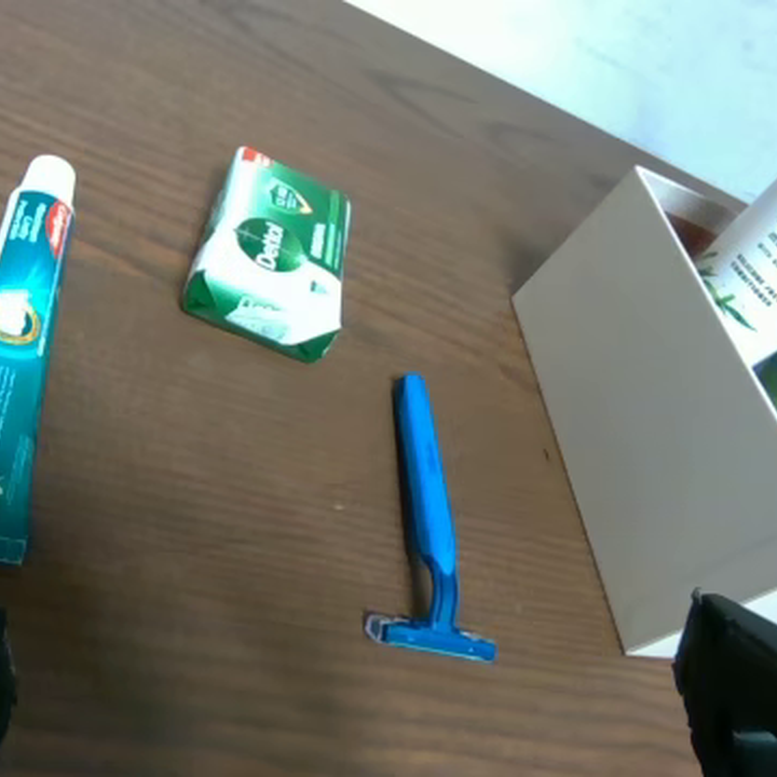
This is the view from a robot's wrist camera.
Compute the lateral displacement of the green soap packet at (266, 277) from the center of the fingertips. In meters, please. Reply in plain English. For the green soap packet at (266, 277): 0.023 m to the left.
Left/right offset of the razor at (428, 635) with respect to the end effector (meters)? Reply in plain English. I'd say 0.030 m to the right.
What forward distance along the gripper's pointing direction separates the fingertips from the razor at (428, 635) (meters)? Reply in plain English. I'd say 0.091 m.
How much approach distance remains between the fingertips and the green soap packet at (266, 277) (meters)? Reply in plain English. The green soap packet at (266, 277) is 0.177 m ahead.
